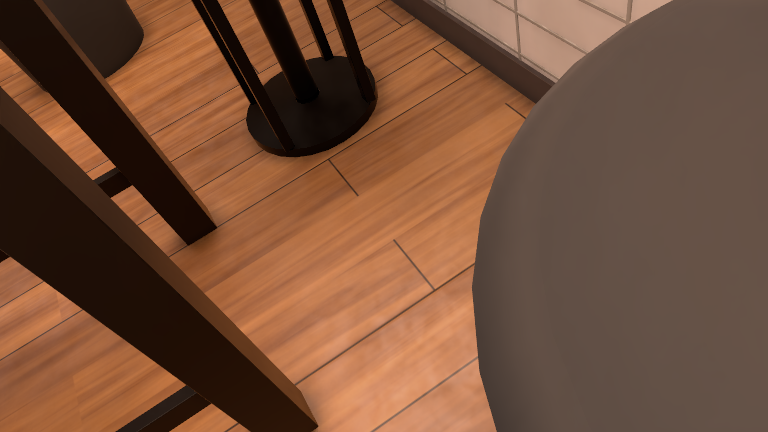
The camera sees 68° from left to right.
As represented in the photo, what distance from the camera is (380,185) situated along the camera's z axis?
45.32 inches

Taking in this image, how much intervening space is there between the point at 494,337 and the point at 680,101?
12.3 centimetres

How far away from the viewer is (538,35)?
41.31 inches

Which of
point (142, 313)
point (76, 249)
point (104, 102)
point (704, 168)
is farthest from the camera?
point (104, 102)

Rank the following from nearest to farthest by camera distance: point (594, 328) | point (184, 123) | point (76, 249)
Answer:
point (594, 328) → point (76, 249) → point (184, 123)

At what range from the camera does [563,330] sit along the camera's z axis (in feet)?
0.61

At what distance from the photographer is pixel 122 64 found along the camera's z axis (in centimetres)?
170.3

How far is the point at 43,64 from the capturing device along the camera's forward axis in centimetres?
83.8

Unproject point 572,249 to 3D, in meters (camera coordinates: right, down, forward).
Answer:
(0.067, 0.012, 0.202)

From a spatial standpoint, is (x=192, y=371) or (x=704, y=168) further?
(x=192, y=371)

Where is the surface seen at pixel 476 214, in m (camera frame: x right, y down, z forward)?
(0.170, -0.003, 1.047)

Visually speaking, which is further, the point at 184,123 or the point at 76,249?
the point at 184,123

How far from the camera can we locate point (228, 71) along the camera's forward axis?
1.54 meters

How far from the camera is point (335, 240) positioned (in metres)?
1.09

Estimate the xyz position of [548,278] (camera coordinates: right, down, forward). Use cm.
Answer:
(5.7, 2.2, 19.8)

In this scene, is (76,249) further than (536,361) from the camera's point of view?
Yes

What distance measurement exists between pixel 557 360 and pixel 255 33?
1.61 m

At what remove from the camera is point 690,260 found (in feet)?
0.61

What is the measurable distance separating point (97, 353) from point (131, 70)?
93.8cm

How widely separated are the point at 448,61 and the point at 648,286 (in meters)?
1.21

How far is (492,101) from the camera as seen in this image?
47.91 inches

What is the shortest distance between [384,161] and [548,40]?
393mm

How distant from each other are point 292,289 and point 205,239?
0.26 m
